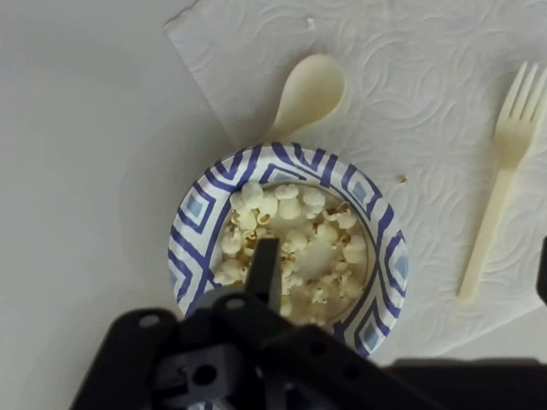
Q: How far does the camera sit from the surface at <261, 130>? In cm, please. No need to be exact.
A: 32 cm
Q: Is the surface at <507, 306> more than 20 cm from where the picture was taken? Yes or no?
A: yes
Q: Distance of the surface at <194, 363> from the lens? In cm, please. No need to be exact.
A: 11 cm
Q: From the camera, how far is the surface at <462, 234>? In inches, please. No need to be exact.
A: 12 in
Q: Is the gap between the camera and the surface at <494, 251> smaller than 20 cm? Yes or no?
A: no
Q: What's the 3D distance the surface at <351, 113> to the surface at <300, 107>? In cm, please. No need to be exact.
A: 3 cm
